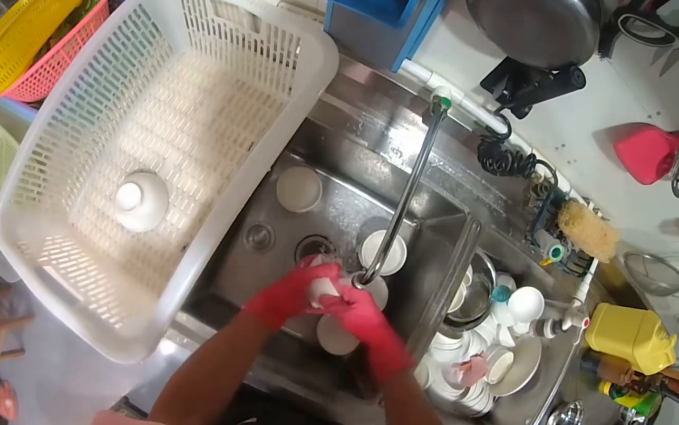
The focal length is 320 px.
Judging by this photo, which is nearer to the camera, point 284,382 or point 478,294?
point 284,382

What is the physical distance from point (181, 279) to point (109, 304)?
0.664ft

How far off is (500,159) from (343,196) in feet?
1.596

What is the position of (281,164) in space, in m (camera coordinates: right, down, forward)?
(-0.154, -0.130, 0.861)

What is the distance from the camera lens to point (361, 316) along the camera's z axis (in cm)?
50.4

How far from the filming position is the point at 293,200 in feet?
2.614

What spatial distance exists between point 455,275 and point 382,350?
25.1 cm

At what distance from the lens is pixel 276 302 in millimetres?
484

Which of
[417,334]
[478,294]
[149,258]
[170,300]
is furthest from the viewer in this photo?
[478,294]

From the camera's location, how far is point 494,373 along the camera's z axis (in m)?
0.792

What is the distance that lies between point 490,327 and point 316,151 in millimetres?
700

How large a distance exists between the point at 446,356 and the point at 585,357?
1.508ft

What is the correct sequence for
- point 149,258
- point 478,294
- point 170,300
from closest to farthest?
point 170,300, point 149,258, point 478,294

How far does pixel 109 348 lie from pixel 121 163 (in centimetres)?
37.1

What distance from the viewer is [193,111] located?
561 millimetres

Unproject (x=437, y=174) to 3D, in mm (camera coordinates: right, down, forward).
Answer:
(205, -82, 655)

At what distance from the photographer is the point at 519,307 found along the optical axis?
77.7 centimetres

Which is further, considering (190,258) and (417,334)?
(417,334)

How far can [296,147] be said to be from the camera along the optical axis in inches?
34.81

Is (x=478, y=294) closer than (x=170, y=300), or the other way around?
(x=170, y=300)

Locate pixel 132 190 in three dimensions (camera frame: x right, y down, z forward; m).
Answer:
(-0.347, -0.048, 0.466)

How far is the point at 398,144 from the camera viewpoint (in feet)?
2.131

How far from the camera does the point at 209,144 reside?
0.560m
